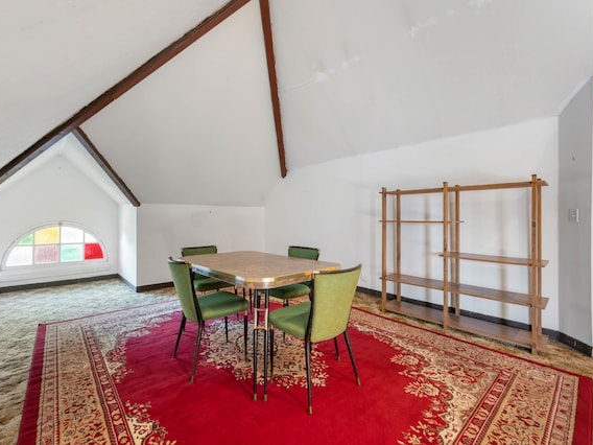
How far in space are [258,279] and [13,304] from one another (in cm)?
452

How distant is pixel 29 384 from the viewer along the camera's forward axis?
6.67 ft

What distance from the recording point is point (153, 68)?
295 cm

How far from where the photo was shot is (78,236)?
18.1 feet

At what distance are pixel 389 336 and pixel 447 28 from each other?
3047mm

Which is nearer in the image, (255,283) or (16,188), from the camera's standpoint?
(255,283)

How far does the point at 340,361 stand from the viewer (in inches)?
96.8

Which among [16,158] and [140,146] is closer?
[16,158]

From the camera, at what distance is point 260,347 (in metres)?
2.63

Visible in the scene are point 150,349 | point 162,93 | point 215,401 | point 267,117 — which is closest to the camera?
point 215,401

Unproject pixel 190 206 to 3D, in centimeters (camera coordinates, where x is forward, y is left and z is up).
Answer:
(539, 203, 31)

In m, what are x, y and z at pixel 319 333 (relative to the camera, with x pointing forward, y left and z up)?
(1.94, -0.15, -0.75)

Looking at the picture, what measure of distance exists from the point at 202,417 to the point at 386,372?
1415 millimetres

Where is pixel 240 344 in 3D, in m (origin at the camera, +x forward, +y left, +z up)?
(2.78, 0.55, -1.19)

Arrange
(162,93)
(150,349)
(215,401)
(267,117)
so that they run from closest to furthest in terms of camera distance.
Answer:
1. (215,401)
2. (150,349)
3. (162,93)
4. (267,117)

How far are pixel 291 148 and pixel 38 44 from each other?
419cm

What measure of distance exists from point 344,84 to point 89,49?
9.65 feet

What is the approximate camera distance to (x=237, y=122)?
14.3 ft

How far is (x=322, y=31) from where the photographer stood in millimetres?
3369

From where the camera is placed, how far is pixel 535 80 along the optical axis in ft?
9.35

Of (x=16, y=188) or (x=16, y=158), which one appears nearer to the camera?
(x=16, y=158)

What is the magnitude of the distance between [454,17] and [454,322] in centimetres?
308

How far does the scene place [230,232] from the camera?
5.94 m
